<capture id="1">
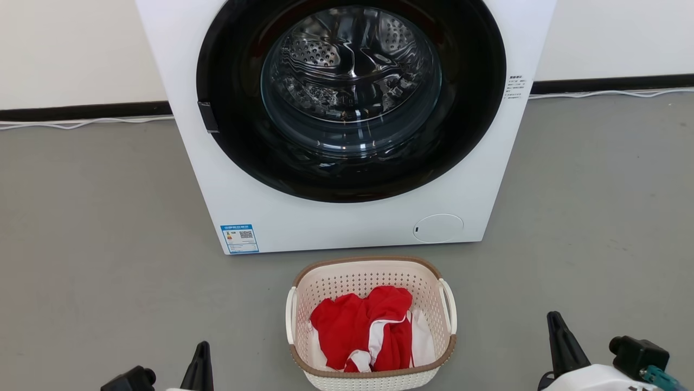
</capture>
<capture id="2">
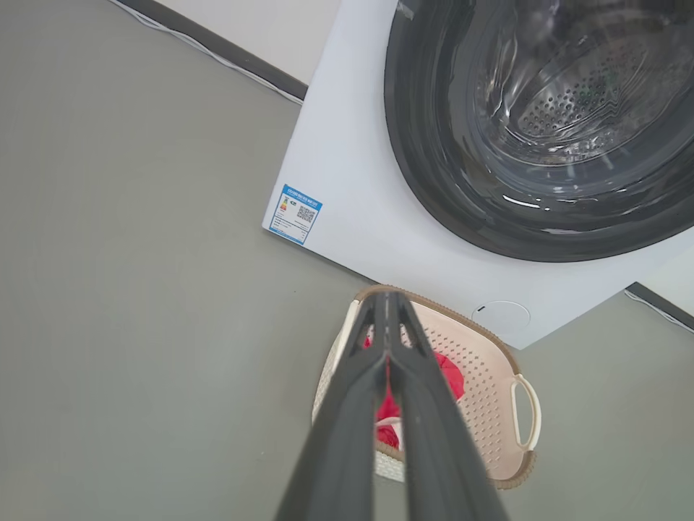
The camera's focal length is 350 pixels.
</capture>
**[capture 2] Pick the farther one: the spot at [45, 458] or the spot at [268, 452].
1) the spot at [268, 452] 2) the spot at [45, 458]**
1) the spot at [268, 452]

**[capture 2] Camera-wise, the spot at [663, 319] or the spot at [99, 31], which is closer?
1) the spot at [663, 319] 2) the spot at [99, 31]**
2) the spot at [99, 31]

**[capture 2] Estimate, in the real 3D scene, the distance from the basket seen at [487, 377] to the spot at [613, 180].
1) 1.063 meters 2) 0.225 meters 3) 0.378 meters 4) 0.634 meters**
3) 0.378 meters

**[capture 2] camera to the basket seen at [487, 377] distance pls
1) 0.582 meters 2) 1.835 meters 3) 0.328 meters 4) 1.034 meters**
1) 0.582 meters

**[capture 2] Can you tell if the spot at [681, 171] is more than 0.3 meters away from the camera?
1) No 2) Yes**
2) Yes

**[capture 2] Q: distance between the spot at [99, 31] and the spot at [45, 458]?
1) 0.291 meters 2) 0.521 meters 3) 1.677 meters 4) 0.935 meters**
4) 0.935 meters

